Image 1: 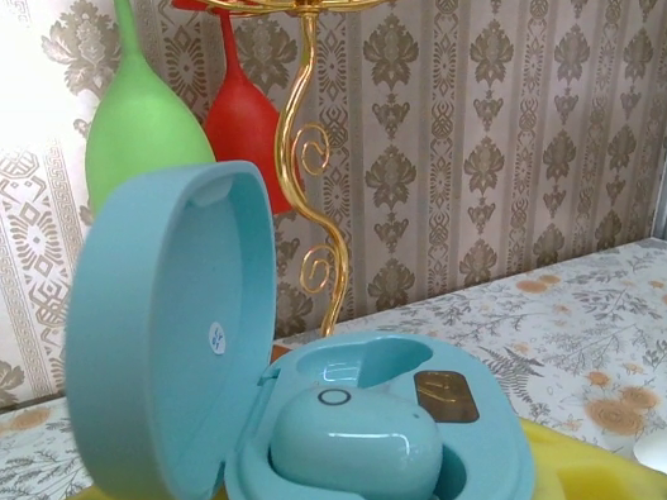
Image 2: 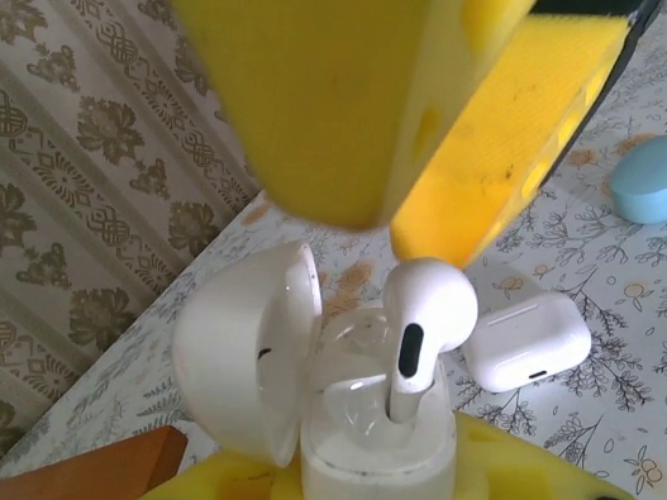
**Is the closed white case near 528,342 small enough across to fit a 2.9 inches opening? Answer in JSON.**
{"value": true}

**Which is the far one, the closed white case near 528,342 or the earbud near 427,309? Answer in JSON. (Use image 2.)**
{"value": "closed white case"}

